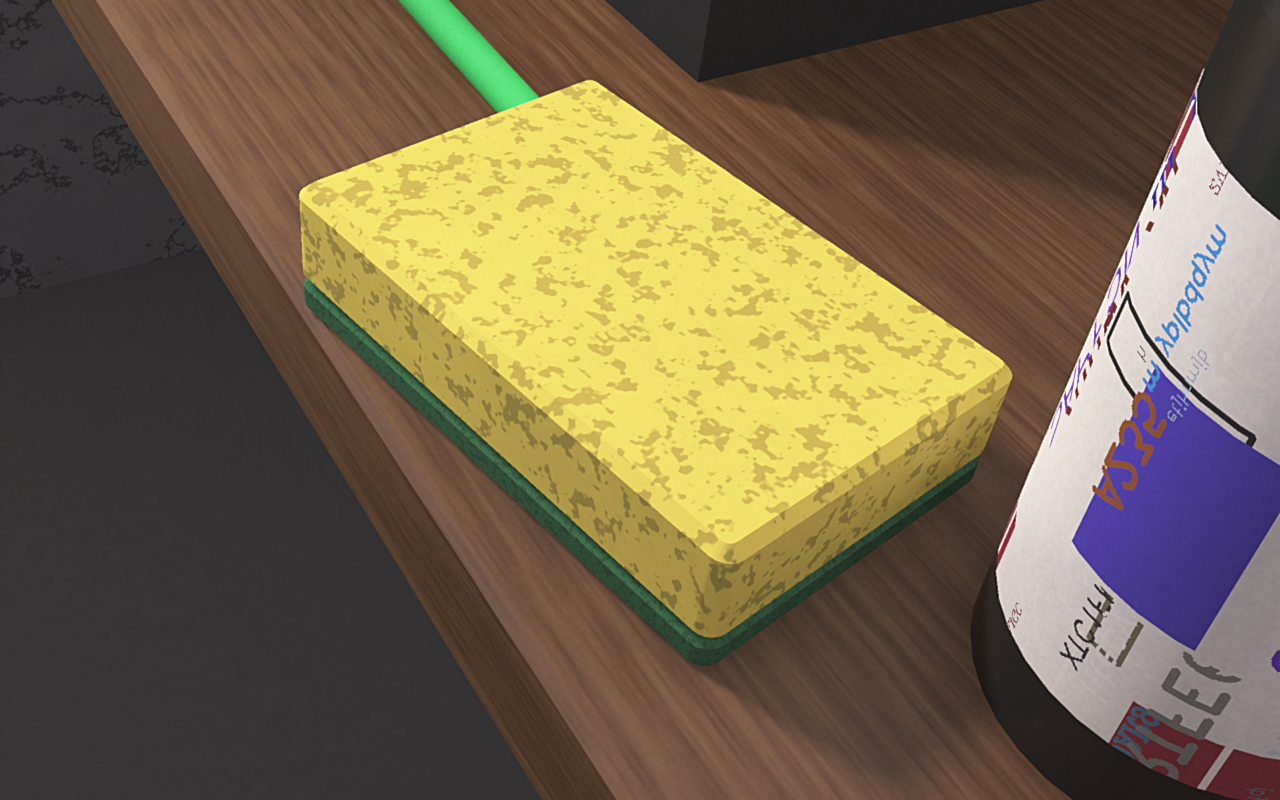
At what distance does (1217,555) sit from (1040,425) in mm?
98

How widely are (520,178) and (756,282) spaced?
0.05m

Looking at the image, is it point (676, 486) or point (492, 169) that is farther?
point (492, 169)

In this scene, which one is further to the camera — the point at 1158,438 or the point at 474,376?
the point at 474,376

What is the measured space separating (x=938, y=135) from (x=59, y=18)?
116.7cm

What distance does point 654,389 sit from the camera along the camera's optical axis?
22.6 centimetres

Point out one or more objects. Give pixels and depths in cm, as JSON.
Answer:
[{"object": "sponge", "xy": [649, 357], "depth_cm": 23.2}]

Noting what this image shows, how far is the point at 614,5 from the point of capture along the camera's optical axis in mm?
368

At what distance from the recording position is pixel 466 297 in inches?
9.33

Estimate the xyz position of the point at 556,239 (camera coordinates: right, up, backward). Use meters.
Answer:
(-0.014, 0.028, -0.251)

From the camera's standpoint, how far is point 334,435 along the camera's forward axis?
0.28m

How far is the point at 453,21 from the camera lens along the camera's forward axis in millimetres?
336

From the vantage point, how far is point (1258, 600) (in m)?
0.17

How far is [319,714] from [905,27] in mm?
908

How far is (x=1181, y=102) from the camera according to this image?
1.208 ft

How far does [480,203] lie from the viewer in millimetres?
256

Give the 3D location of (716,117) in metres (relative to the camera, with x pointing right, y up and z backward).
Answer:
(0.018, 0.065, -0.337)
